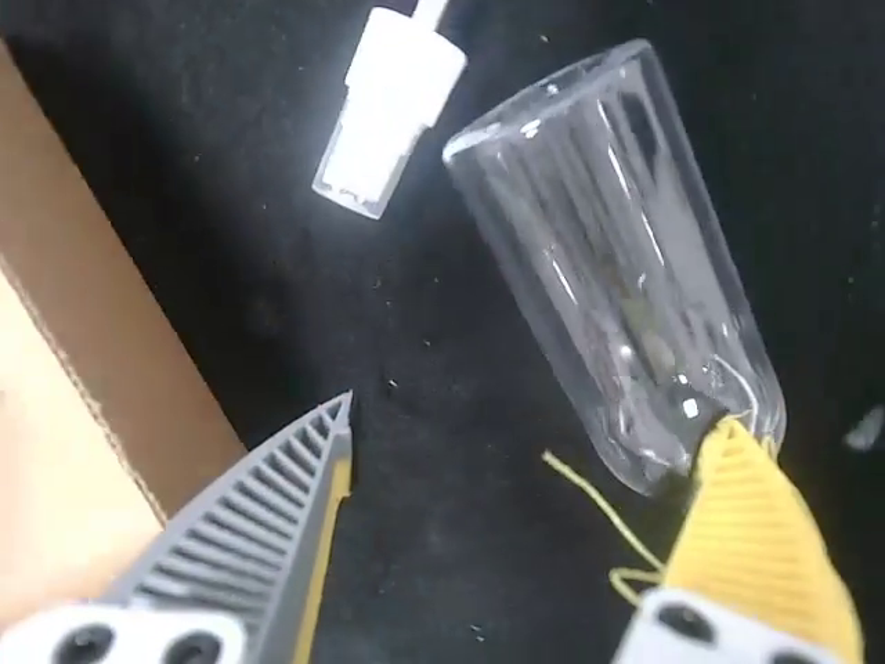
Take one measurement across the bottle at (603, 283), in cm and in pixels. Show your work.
Real size ≈ 5.3 cm
Opposite edges: (523, 315), (722, 236)
Size in pixels = √((722 − 523)² + (315 − 236)²) = 214 px
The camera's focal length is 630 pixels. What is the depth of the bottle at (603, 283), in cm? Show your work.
Depth = focal length × real size / size in pixels = 630 × 5.3 / 214 = 15.6 cm
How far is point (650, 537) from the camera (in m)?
0.17
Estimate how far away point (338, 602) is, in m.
0.18
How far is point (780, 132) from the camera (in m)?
0.15
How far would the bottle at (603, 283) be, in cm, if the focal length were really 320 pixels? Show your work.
Depth = focal length × real size / size in pixels = 320 × 5.3 / 214 = 7.9 cm
